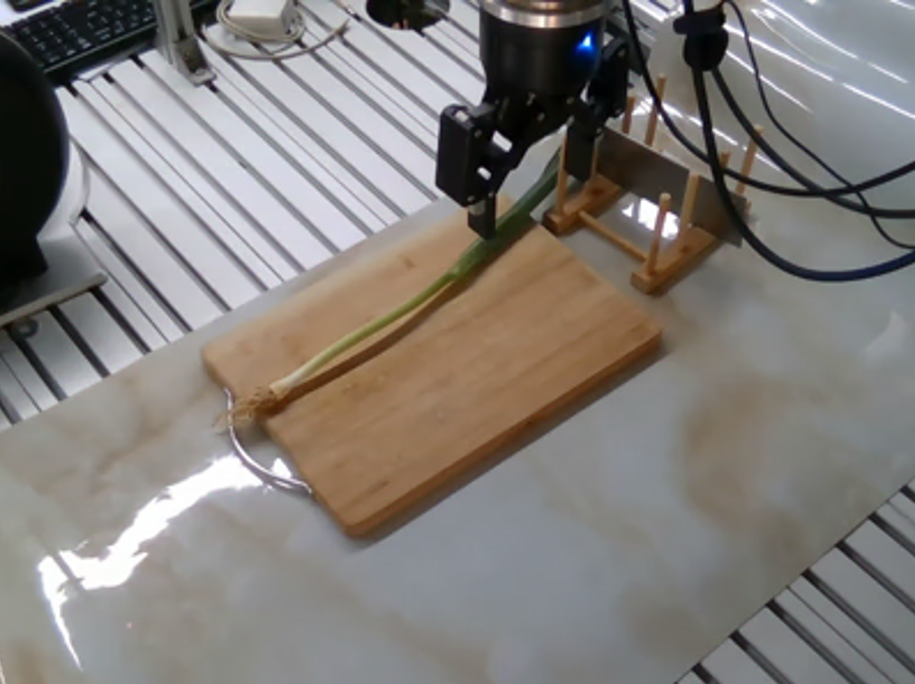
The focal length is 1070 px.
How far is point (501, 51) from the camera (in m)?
0.620
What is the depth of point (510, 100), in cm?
64.4
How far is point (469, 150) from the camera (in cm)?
64.5
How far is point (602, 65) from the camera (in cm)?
69.5
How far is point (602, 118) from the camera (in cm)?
72.9
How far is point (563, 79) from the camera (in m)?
0.627
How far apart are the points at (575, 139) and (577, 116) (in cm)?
4.9
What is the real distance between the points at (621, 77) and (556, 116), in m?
0.057
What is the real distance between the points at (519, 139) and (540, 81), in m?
0.047
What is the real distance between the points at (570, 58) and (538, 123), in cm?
5.4
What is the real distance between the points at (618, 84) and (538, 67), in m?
0.107
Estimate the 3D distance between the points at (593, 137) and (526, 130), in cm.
8.9
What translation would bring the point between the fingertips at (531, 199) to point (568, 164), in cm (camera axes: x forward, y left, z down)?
1.6, -2.7, -2.8
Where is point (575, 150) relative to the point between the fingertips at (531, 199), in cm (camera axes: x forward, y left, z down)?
0.2, -3.1, -3.4
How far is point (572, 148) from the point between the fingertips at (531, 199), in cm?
4.6
